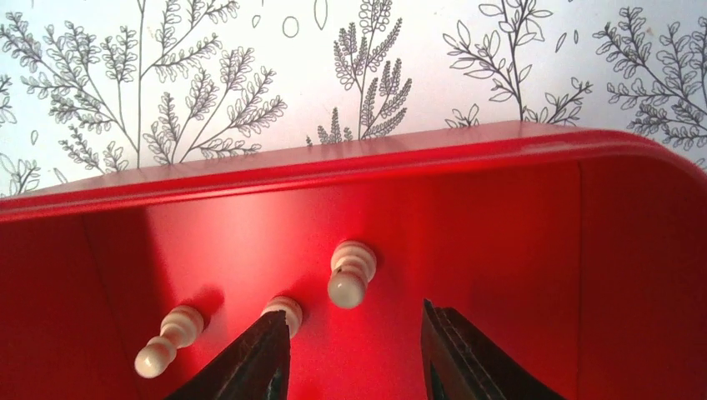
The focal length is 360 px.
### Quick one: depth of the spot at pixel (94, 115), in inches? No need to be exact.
Around 5 in

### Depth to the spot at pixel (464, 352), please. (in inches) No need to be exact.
Around 3 in

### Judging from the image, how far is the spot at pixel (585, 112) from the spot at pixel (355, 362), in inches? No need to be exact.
Around 5 in

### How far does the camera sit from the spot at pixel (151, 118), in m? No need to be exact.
Around 0.13 m

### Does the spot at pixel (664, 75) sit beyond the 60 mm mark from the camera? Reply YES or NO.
YES

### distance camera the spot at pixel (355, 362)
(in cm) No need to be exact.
Around 14 cm

